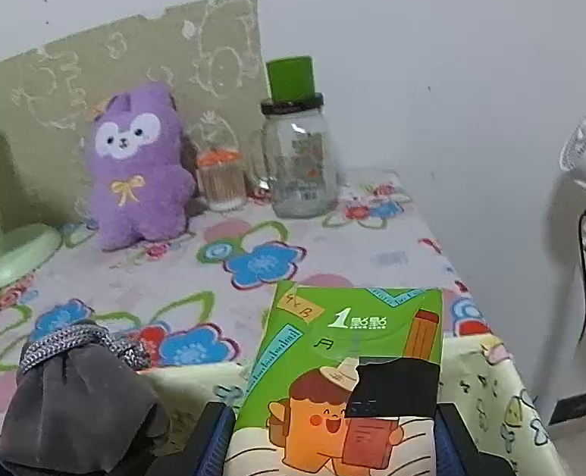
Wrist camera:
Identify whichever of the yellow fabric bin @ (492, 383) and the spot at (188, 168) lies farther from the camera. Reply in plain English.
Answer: Of the yellow fabric bin @ (492, 383) and the spot at (188, 168), the more distant from the viewpoint is the spot at (188, 168).
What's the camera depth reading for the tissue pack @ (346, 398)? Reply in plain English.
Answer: The distance between the camera and the tissue pack @ (346, 398) comes out to 10.8 centimeters.
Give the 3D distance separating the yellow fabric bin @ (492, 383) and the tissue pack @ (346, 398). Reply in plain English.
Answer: Straight-line distance, the yellow fabric bin @ (492, 383) to the tissue pack @ (346, 398): 9.4 centimeters.
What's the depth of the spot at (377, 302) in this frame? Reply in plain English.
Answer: The distance between the lens and the spot at (377, 302) is 13.3 centimeters.
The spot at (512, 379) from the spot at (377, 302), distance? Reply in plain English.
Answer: The direct distance between the spot at (512, 379) and the spot at (377, 302) works out to 7.4 centimeters.
